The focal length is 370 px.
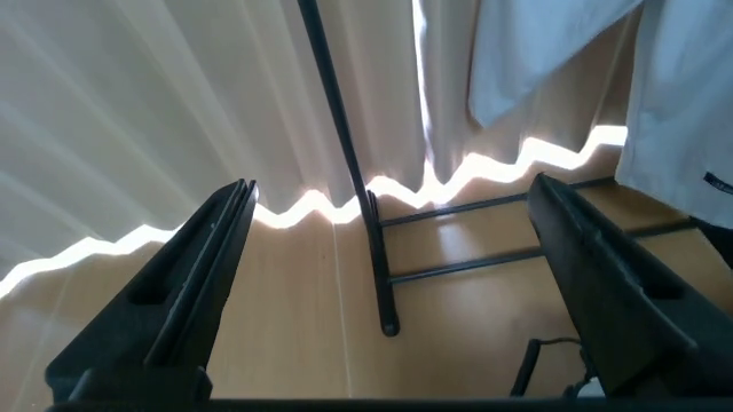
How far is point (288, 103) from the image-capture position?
2.317ft

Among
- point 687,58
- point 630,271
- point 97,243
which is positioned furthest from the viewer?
point 97,243

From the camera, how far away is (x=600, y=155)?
0.907 m

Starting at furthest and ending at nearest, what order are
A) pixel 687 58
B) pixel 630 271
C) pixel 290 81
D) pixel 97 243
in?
pixel 97 243
pixel 290 81
pixel 687 58
pixel 630 271

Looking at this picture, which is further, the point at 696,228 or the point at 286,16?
the point at 696,228

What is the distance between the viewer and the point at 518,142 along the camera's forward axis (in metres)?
0.849

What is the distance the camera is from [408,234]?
93.9 centimetres

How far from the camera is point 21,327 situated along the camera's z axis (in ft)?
3.363

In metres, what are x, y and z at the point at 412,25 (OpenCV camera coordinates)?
(0.082, -0.297, 0.615)

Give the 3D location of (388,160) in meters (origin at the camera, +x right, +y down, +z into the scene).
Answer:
(0.060, -0.104, 0.870)

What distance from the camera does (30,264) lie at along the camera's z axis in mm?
1076

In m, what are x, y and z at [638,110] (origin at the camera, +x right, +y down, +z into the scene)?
(0.392, -0.135, 0.528)

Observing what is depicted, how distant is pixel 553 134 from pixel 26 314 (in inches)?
58.52

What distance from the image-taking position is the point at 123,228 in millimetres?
979

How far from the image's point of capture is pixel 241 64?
64.4 centimetres

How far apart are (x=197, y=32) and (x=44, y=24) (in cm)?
21.8

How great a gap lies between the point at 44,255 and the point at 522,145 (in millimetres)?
1319

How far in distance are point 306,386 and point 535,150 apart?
0.763 metres

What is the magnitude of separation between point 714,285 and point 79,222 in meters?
1.452

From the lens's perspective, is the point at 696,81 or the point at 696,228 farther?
the point at 696,228

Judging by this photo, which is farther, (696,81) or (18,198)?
(18,198)

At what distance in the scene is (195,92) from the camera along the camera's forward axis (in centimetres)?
67.0

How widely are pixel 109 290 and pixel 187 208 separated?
36.8 centimetres
